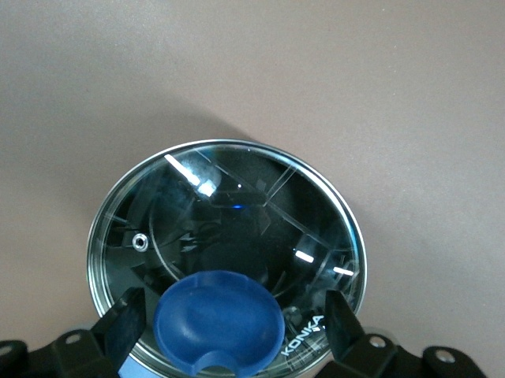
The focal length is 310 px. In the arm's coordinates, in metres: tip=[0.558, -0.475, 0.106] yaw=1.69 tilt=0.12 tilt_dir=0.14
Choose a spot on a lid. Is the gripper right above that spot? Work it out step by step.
Lid: pixel (239, 206)
Going straight down, the gripper lands at: (235, 307)
Offset right in the picture ~ -0.001 m
Offset up in the picture ~ 0.037 m
Picture right, in the arm's axes = (cos(yaw), sin(yaw)) = (cos(1.69), sin(1.69)) = (-0.119, 0.993)
Picture up, in the arm's axes = (-sin(yaw), cos(yaw)) = (-0.993, -0.119)
Move = offset right * picture right + offset up * picture up = -0.001 * (-0.119, 0.993) + 0.037 * (-0.993, -0.119) = (-0.037, -0.005) m
Target = tip + move = (0.558, -0.475) + (-0.037, -0.005) = (0.521, -0.480) m
Length of the move = sqrt((-0.037)**2 + (-0.005)**2) = 0.037 m
Lined up (within 0.02 m)? 0.037 >= 0.02, so no
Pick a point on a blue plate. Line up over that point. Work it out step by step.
Blue plate: pixel (218, 319)
Going straight down, the gripper lands at: (235, 307)
Offset right in the picture ~ -0.007 m
Offset up in the picture ~ 0.008 m (measured parallel to the ground, though from here the point appears below the landing spot)
Picture right, in the arm's axes = (cos(yaw), sin(yaw)) = (cos(1.69), sin(1.69)) = (-0.119, 0.993)
Picture up, in the arm's axes = (-sin(yaw), cos(yaw)) = (-0.993, -0.119)
Move = offset right * picture right + offset up * picture up = -0.007 * (-0.119, 0.993) + 0.008 * (-0.993, -0.119) = (-0.007, -0.008) m
Target = tip + move = (0.558, -0.475) + (-0.007, -0.008) = (0.551, -0.483) m
Length of the move = sqrt((-0.007)**2 + (-0.008)**2) = 0.011 m
Lined up already (within 0.02 m)? 0.011 < 0.02, so yes
